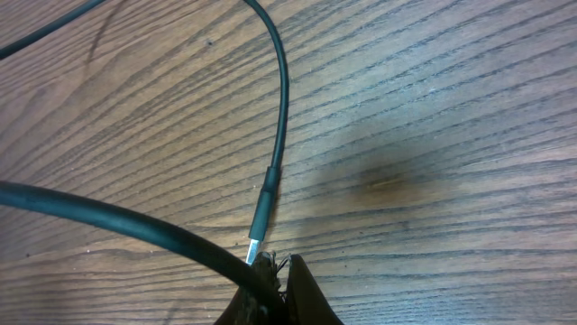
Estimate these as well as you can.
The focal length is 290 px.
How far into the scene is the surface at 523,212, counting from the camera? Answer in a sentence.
In this image, the depth of the surface at 523,212 is roughly 123 mm.
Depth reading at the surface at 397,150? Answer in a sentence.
The surface at 397,150 has a depth from the camera of 138 mm.
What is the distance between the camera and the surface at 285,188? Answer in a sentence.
The scene depth at the surface at 285,188 is 156 mm.
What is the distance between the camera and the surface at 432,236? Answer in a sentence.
The image puts the surface at 432,236 at a depth of 134 mm.
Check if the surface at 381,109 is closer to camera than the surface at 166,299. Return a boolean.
True
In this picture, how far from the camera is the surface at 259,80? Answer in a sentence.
From the viewpoint of this photo, the surface at 259,80 is 159 mm away.
